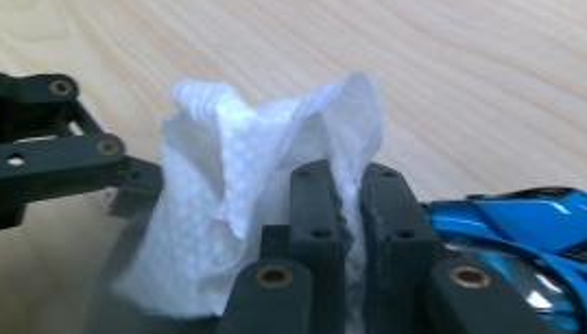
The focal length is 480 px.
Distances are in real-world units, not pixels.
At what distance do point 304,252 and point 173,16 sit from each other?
0.195 meters

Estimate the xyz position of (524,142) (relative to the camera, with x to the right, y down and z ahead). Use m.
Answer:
(0.078, -0.008, 0.159)

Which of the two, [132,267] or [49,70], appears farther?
[49,70]

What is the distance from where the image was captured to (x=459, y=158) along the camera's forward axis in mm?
161

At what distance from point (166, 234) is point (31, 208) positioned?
0.361 feet

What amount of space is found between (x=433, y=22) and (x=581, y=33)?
0.182 ft

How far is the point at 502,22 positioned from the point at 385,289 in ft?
0.507

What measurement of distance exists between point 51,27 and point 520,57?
0.231m

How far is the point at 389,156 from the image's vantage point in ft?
0.547

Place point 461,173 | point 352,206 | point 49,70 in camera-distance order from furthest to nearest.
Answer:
point 49,70 > point 461,173 > point 352,206

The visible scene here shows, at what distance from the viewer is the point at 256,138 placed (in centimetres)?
9.4

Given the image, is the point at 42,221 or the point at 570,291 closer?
the point at 570,291

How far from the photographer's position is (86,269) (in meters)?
0.168

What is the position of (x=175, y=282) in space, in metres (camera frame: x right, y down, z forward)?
(-0.025, 0.025, 0.102)

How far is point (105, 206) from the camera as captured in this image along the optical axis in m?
0.182

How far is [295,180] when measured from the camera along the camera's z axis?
0.295 feet

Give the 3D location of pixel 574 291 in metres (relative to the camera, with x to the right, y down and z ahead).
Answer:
(0.067, 0.030, 0.111)

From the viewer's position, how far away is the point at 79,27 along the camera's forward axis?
0.816ft

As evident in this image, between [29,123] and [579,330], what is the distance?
15.2 cm

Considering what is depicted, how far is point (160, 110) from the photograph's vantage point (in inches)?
7.98

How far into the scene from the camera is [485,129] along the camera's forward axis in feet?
0.540

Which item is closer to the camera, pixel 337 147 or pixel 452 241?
pixel 337 147

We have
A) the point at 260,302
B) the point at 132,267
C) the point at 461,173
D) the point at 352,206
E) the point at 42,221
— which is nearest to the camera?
the point at 260,302
